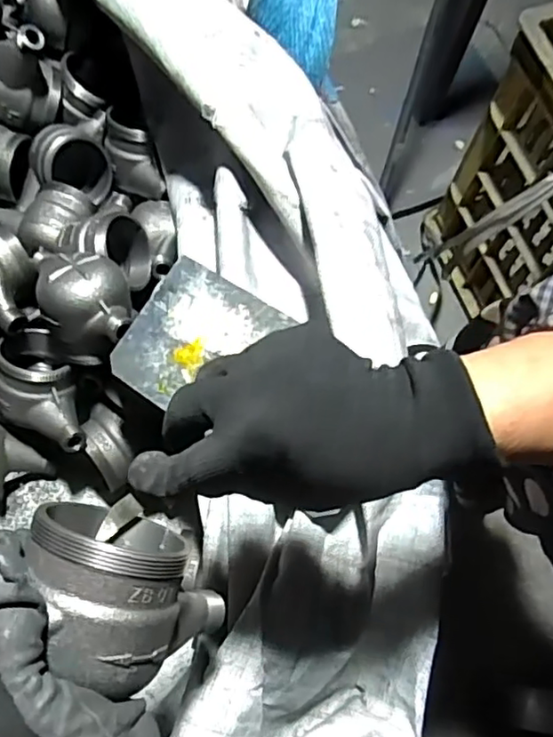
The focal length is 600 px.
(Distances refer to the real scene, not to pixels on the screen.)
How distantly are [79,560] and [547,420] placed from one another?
22.1 centimetres

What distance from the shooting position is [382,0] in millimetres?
1185

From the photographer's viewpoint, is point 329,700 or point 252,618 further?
point 329,700

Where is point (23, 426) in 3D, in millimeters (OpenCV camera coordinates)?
(-257, 60, 595)

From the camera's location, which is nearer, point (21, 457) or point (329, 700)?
point (329, 700)

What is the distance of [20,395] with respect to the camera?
22.58 inches

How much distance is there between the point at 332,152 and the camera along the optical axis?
57.1 cm

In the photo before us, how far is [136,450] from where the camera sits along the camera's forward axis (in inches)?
23.54

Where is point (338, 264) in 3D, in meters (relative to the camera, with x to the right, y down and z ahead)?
(0.048, -0.079, 0.517)

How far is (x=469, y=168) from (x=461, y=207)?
0.161ft

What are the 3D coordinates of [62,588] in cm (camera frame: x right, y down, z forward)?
(-9.2, 9.5, 24.3)

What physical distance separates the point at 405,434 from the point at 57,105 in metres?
0.679

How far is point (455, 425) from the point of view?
0.274 metres

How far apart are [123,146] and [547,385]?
0.604 metres

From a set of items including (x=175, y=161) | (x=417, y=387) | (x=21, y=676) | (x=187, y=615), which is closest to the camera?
(x=21, y=676)

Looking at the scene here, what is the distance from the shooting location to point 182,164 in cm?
71.0

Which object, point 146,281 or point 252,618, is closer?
point 252,618

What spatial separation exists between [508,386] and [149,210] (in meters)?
0.513

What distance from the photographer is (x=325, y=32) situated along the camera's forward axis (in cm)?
68.1

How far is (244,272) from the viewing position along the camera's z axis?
55.1 cm

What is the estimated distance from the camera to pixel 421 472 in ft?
0.907

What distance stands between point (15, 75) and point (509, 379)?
67.3 cm

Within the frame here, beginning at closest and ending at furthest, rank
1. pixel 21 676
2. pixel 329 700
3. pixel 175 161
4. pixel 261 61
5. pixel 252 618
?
pixel 21 676, pixel 252 618, pixel 329 700, pixel 261 61, pixel 175 161
